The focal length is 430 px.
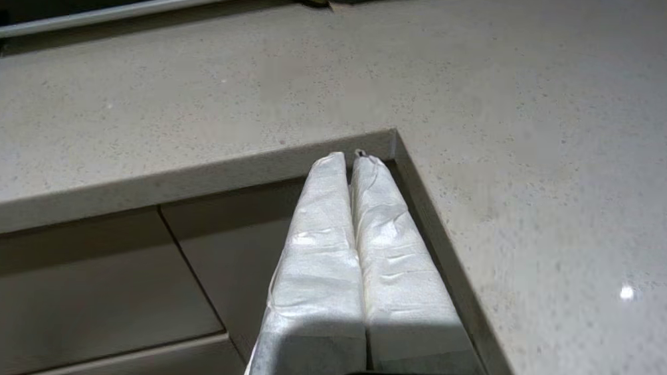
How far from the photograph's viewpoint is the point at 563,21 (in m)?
0.452

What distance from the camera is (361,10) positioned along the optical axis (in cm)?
46.7

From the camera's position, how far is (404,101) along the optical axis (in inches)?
14.56

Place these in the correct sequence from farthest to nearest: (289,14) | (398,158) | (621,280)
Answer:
(289,14) > (398,158) > (621,280)

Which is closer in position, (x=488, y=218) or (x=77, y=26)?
(x=488, y=218)

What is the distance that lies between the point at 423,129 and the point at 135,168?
0.752 ft

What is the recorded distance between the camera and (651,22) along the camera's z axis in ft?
1.476

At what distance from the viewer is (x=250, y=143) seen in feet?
1.101

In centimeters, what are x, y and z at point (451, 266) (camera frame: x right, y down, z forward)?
(7.9, 5.4, 29.4)

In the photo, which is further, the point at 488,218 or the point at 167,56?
the point at 167,56

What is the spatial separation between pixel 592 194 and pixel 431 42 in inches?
8.05

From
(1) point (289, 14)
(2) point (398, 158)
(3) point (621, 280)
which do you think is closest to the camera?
(3) point (621, 280)

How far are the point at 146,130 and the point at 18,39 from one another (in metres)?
0.236

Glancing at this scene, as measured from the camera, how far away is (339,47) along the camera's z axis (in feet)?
1.386

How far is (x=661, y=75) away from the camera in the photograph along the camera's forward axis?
1.306 ft

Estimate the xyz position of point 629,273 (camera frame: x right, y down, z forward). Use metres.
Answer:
(0.186, 0.055, 0.277)

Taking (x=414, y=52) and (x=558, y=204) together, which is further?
(x=414, y=52)

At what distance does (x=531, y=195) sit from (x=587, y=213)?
3.8cm

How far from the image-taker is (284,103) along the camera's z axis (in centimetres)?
36.8

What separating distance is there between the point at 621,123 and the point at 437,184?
0.175 metres

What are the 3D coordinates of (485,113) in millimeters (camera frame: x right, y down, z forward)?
(125, -62, 363)

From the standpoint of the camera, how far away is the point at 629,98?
38.0cm

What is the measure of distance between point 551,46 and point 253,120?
0.981 feet
